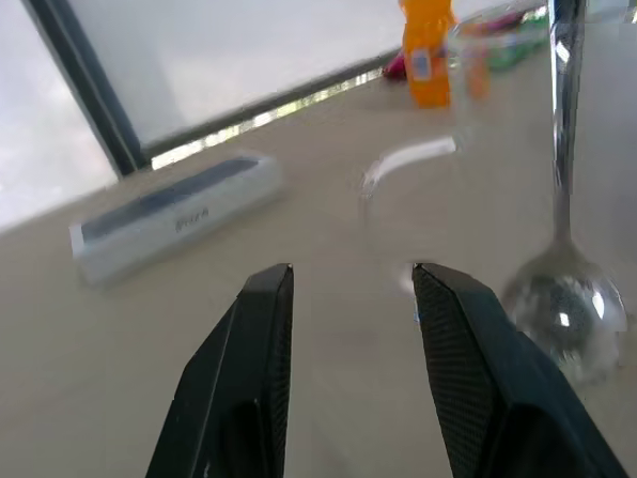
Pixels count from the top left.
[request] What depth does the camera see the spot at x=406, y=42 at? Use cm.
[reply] 45.6 centimeters
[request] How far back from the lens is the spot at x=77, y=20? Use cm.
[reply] 64.0 centimeters
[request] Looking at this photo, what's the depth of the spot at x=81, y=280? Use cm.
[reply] 33.2 centimeters
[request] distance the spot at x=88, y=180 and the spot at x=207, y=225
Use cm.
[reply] 49.2 centimeters
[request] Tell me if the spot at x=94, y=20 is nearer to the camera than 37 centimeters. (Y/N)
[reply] N
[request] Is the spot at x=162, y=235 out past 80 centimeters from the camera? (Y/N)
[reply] N
